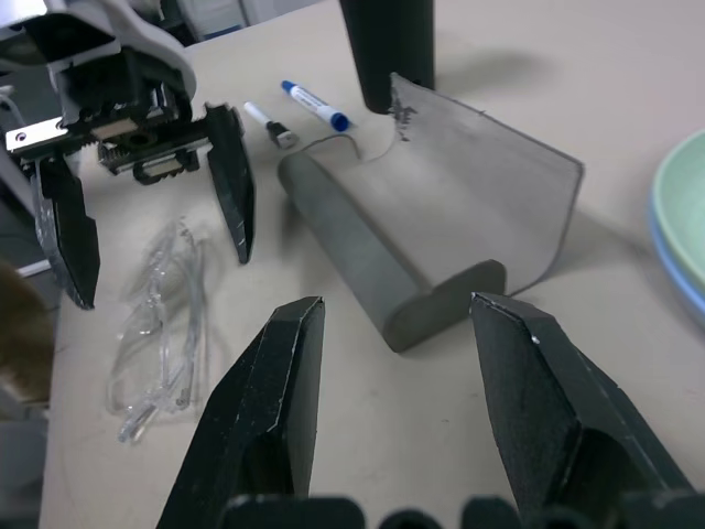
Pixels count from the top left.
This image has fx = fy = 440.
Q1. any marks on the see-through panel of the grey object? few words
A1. Dark scuffs near its top-left corner

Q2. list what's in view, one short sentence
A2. A table holds clear safety glasses, two markers, a grey holder with a clear panel, a black cup-like container and stacked green and blue dishes, with another robot gripper at the upper left.

Q3. How far does the camera sit from the point @ column 440, row 231 (cm)?
A3. 21.5 cm

Q4. Of the two, pixel column 548, row 497 and pixel column 125, row 94, which is closest to the camera?
A4. pixel column 548, row 497

Q5. What's the distance between pixel column 125, row 483 and pixel column 413, row 381 (cm)?
A5. 11.9 cm

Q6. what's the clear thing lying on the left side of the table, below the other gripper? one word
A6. Glasses

Q7. In three-dimensional space, how far apart are the point @ column 440, row 231 and pixel column 286, row 229 (cm)?
A7. 9.2 cm

